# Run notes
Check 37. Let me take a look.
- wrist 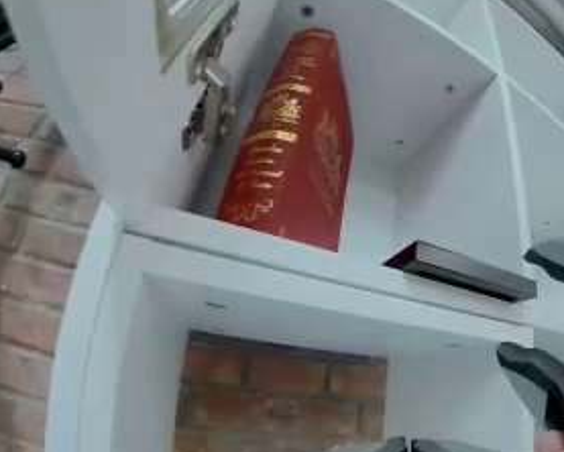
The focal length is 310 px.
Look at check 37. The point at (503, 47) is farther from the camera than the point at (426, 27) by 215 millimetres.
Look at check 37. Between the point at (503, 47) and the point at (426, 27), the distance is 404 millimetres.
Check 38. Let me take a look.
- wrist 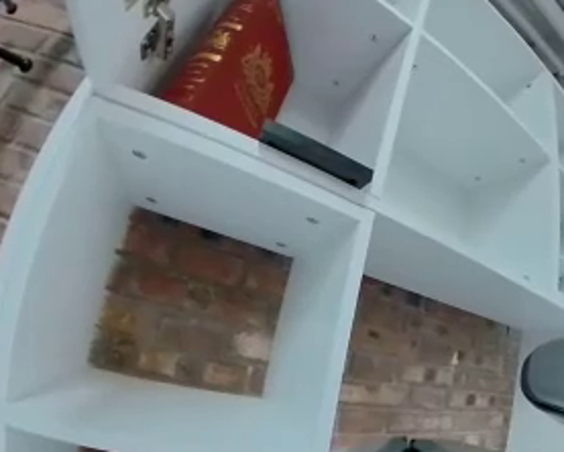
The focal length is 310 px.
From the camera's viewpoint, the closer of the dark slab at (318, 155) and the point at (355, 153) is the dark slab at (318, 155).
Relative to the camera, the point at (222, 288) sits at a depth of 570 millimetres.
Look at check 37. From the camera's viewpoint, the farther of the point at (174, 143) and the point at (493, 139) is the point at (493, 139).
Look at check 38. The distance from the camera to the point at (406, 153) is 685 millimetres.
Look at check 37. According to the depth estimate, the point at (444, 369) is 261 millimetres from the camera.
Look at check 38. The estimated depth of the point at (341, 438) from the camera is 537 millimetres.
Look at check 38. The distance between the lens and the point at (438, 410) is 608 millimetres.
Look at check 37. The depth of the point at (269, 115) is 280 millimetres.
